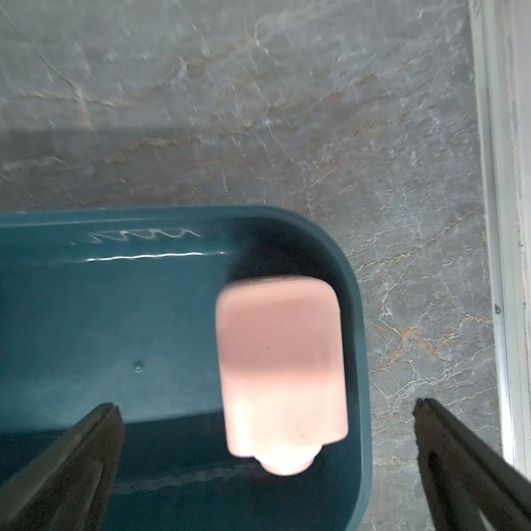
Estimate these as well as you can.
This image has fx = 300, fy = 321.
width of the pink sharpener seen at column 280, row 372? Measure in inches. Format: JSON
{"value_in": 2.0}
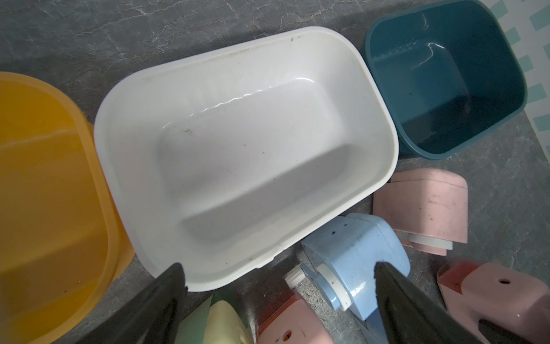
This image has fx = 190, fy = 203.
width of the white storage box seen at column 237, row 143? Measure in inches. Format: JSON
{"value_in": 6.4}
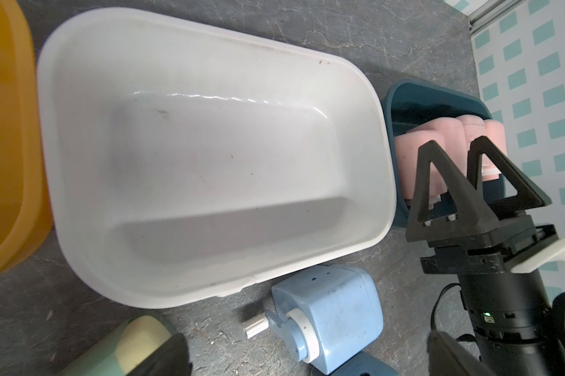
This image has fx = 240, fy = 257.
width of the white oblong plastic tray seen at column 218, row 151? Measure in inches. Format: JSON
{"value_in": 6.5}
